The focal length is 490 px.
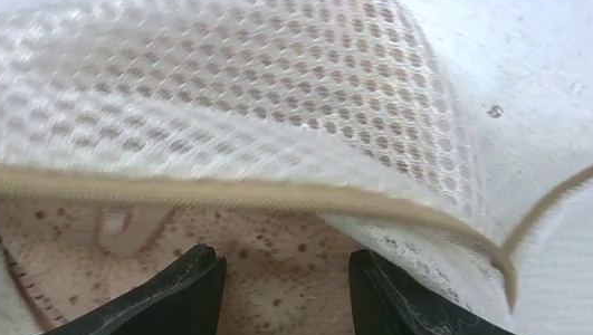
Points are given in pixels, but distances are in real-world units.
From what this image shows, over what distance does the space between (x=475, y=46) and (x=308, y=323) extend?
0.123 meters

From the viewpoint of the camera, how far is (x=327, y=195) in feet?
0.333

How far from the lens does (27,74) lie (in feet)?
0.349

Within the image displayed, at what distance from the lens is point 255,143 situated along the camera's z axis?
10.5cm

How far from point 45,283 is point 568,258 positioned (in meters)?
0.186

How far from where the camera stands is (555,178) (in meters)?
0.181

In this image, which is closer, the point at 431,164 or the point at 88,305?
the point at 431,164

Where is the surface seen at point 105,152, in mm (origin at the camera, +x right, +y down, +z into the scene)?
(-39, -3, 99)

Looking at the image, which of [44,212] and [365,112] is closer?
[365,112]

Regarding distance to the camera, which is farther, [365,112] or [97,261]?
[97,261]

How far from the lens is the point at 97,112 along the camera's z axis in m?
0.104

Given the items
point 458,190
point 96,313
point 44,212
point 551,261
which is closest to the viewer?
point 96,313

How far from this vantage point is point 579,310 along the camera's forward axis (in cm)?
17.2

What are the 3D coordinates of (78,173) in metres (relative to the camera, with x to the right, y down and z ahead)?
(-0.043, 0.001, 0.096)

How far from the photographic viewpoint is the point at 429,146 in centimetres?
12.5

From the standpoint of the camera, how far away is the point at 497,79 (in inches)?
7.44

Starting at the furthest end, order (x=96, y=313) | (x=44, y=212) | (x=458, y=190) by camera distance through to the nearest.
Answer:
(x=44, y=212) > (x=458, y=190) > (x=96, y=313)

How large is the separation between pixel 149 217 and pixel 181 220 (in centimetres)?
1.0

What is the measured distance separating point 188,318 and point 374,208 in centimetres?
4.7

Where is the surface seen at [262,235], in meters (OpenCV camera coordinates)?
(-0.011, 0.022, 0.156)

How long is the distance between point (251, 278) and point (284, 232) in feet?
0.063

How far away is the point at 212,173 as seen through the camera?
0.323 feet

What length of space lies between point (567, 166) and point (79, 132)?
0.551 ft
